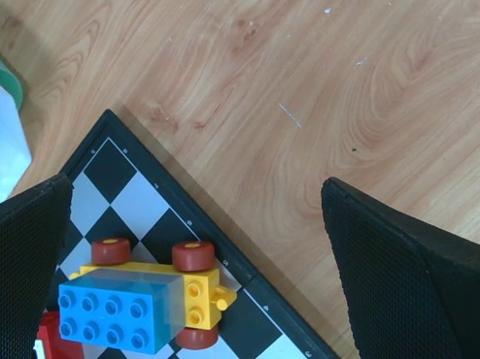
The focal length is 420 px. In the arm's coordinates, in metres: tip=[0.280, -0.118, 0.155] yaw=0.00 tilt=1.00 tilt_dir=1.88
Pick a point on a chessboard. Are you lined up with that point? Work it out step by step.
Chessboard: pixel (133, 204)
Where the gripper would land if lowered vertically: (289, 170)
Offset right in the picture ≈ -0.107 m
Offset up in the picture ≈ -0.028 m
Picture right, in the arm's axes = (cos(yaw), sin(yaw)) = (cos(0.00), sin(0.00)) = (1.000, 0.000)
Picture up, in the arm's axes = (-sin(yaw), cos(yaw)) = (0.000, 1.000)
Move = offset right × picture right + offset up × picture up = -0.107 × (1.000, 0.000) + (-0.028) × (0.000, 1.000) = (-0.107, -0.028) m
Goal = tip + move = (0.280, -0.118) + (-0.107, -0.028) = (0.173, -0.146) m
Length of the move = √((-0.107)² + (-0.028)²) = 0.111 m
Lined up (within 0.02 m)? 0.111 ≥ 0.02, so no
